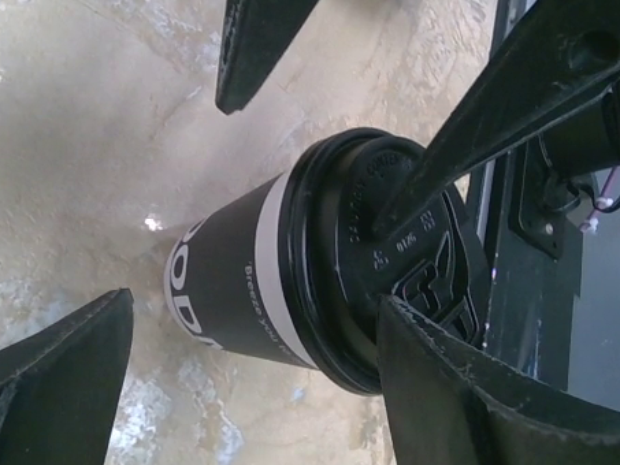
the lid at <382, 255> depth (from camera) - 165mm
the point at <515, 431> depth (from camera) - 66mm
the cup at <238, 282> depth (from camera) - 178mm
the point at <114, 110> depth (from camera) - 244mm
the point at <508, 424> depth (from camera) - 68mm
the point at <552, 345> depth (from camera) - 448mm
